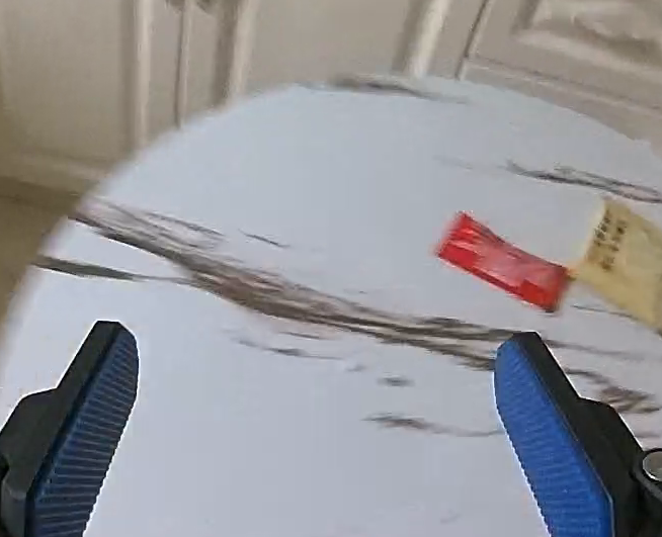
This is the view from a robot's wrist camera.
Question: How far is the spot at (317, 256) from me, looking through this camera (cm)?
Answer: about 31.0cm

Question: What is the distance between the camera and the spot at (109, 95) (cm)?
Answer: about 100.7cm

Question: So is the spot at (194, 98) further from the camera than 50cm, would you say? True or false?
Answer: true

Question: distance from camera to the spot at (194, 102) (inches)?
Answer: about 39.7in

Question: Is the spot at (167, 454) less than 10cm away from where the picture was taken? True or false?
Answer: false

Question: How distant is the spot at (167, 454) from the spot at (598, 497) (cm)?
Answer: about 18.6cm

